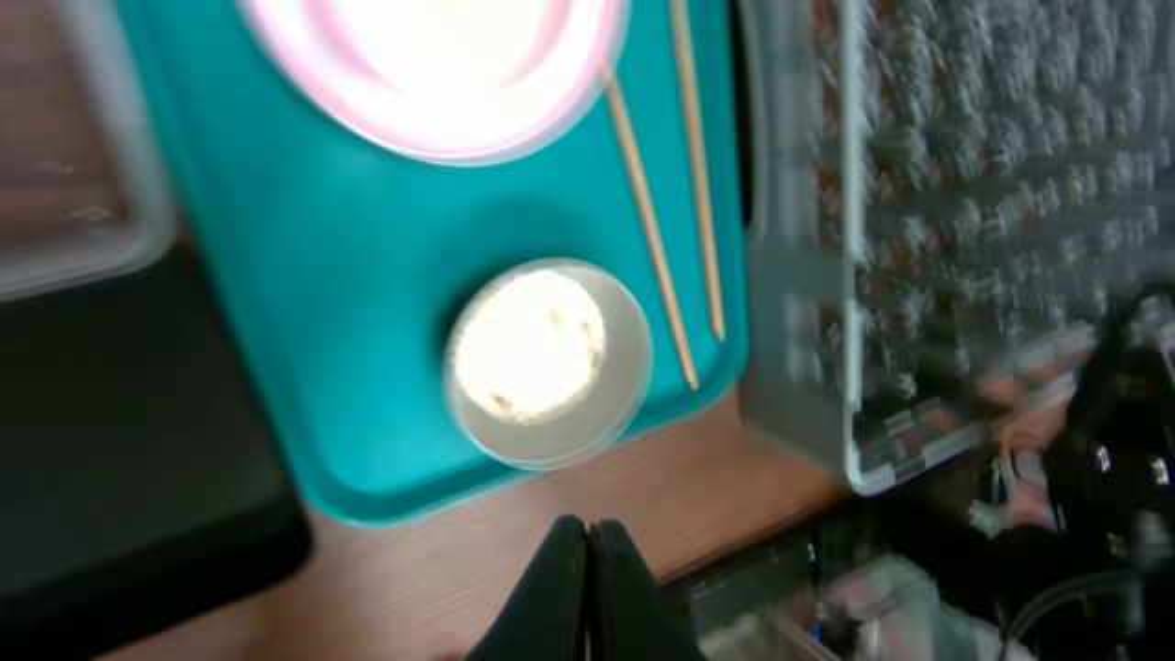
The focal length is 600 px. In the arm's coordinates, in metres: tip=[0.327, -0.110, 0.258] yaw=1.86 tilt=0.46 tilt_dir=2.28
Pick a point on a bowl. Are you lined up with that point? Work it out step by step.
Bowl: at (548, 443)
Spot straight below the gripper: (388, 272)
Error right in the picture ~ 0.080 m
Error up in the picture ~ -0.104 m
Picture right, in the arm's axes = (cos(yaw), sin(yaw)) = (cos(1.86), sin(1.86)) = (-0.285, 0.958)
Picture up, in the arm's axes = (-sin(yaw), cos(yaw)) = (-0.958, -0.285)
Move = error right * picture right + error up * picture up = 0.080 * (-0.285, 0.958) + (-0.104) * (-0.958, -0.285) = (0.077, 0.106) m
Goal = tip + move = (0.327, -0.110) + (0.077, 0.106) = (0.404, -0.004) m
Distance to move = sqrt(0.077**2 + 0.106**2) = 0.131 m
Lined up (within 0.02 m)? 0.131 >= 0.02, so no
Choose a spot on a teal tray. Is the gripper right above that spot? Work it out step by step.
Teal tray: at (357, 237)
Spot straight below the gripper: (388, 272)
Error right in the picture ~ -0.015 m
Error up in the picture ~ 0.020 m
Picture right, in the arm's axes = (cos(yaw), sin(yaw)) = (cos(1.86), sin(1.86)) = (-0.285, 0.958)
Picture up, in the arm's axes = (-sin(yaw), cos(yaw)) = (-0.958, -0.285)
Move = error right * picture right + error up * picture up = -0.015 * (-0.285, 0.958) + 0.020 * (-0.958, -0.285) = (-0.015, -0.020) m
Goal = tip + move = (0.327, -0.110) + (-0.015, -0.020) = (0.312, -0.130) m
Distance to move = sqrt((-0.015)**2 + (-0.020)**2) = 0.025 m
Lined up (within 0.02 m)? 0.025 >= 0.02, so no
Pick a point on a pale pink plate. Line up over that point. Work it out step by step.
Pale pink plate: at (459, 79)
Spot straight below the gripper: (388, 272)
Error right in the picture ~ 0.042 m
Error up in the picture ~ 0.100 m
Picture right, in the arm's axes = (cos(yaw), sin(yaw)) = (cos(1.86), sin(1.86)) = (-0.285, 0.958)
Picture up, in the arm's axes = (-sin(yaw), cos(yaw)) = (-0.958, -0.285)
Move = error right * picture right + error up * picture up = 0.042 * (-0.285, 0.958) + 0.100 * (-0.958, -0.285) = (-0.108, 0.012) m
Goal = tip + move = (0.327, -0.110) + (-0.108, 0.012) = (0.219, -0.098) m
Distance to move = sqrt((-0.108)**2 + 0.012**2) = 0.109 m
Already lined up (within 0.02 m)? 0.109 >= 0.02, so no
